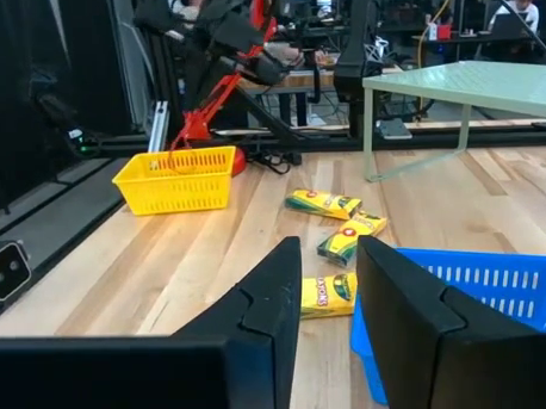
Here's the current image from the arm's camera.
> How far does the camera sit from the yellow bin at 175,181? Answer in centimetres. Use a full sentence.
Relative to the camera, the yellow bin at 175,181 sits at a depth of 50.0 centimetres.
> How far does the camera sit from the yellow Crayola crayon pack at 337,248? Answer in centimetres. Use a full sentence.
Relative to the camera, the yellow Crayola crayon pack at 337,248 sits at a depth of 39.4 centimetres.
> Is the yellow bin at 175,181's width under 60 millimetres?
no
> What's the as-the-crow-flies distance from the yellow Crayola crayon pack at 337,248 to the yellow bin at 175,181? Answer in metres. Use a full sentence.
Measured point to point, the yellow Crayola crayon pack at 337,248 and the yellow bin at 175,181 are 0.237 metres apart.
